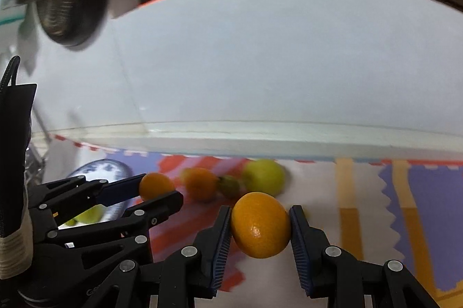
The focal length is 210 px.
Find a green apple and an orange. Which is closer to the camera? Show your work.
Green apple: at (262, 176), depth ≈ 23.5 cm
Orange: at (260, 222), depth ≈ 9.7 cm
Comparison: 9.7 < 23.5
Answer: orange
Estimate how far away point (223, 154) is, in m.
0.31
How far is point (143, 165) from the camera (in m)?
0.32
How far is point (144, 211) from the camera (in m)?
0.12
